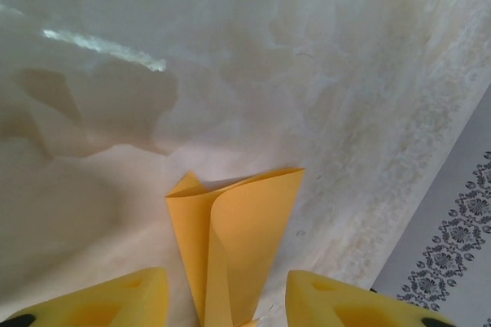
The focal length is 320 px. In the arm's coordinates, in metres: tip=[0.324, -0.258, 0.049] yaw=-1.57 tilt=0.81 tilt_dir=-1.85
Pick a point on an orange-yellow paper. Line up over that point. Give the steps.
Orange-yellow paper: pixel (229, 228)
Where the gripper would land: (159, 222)
Offset right in the image ~ 0.033 m
Offset up in the image ~ -0.027 m
Image right, in the arm's axes = (cos(yaw), sin(yaw)) = (cos(-1.57), sin(-1.57)) = (0.001, -1.000)
Image up, in the arm's axes = (-sin(yaw), cos(yaw)) = (1.000, 0.001)
Move = offset right * image right + offset up * image up = 0.033 * (0.001, -1.000) + (-0.027) * (1.000, 0.001) = (-0.027, -0.033) m
New position = tip + move = (0.324, -0.258) + (-0.027, -0.033) = (0.297, -0.291) m
Length of the move = sqrt((-0.027)**2 + (-0.033)**2) = 0.043 m
Lined up before moving (within 0.02 m)? 0.043 >= 0.02, so no
